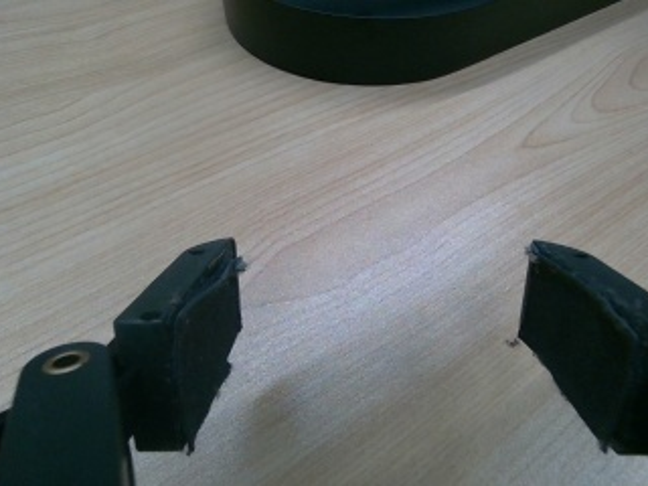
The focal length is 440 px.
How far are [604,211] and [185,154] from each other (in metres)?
0.159

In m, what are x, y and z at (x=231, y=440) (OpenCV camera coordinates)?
(-0.023, 0.050, 0.112)

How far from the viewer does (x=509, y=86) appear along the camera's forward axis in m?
0.200

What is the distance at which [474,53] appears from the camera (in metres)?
0.206

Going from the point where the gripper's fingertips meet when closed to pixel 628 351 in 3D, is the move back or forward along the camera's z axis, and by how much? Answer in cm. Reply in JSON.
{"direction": "back", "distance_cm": 4.8}

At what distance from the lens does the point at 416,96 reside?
0.643ft

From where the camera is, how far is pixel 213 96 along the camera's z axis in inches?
7.72

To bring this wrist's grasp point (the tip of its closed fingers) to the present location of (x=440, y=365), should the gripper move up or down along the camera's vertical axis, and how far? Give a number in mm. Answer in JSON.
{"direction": "down", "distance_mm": 27}

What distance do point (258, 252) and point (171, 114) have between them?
0.274 feet

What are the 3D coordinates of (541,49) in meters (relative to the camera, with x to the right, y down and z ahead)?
(0.111, -0.099, 0.219)

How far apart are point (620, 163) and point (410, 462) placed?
14.4 centimetres

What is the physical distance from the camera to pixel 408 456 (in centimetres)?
10.9

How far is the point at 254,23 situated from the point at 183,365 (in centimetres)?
17.8

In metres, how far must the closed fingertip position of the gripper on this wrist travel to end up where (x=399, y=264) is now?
0.032

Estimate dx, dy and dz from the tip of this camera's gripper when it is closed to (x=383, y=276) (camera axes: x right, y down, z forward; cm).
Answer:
(0.5, 0.3, 2.8)

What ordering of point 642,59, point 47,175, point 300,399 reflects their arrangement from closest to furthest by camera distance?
point 300,399
point 47,175
point 642,59

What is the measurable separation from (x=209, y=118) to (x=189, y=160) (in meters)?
0.026

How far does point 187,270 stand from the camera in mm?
83

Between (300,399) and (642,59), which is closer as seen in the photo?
(300,399)

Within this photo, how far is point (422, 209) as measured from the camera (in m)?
0.157

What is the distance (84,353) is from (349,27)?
165 millimetres

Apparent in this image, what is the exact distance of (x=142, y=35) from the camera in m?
0.227

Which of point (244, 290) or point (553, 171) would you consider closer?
point (244, 290)

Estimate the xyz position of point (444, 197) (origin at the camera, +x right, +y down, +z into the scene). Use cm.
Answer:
(4.4, -1.7, 16.0)

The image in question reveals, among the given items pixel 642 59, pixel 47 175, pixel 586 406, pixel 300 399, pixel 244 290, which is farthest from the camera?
pixel 642 59

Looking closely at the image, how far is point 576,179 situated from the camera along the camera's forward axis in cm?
16.5

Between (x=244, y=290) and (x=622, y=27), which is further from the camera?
(x=622, y=27)
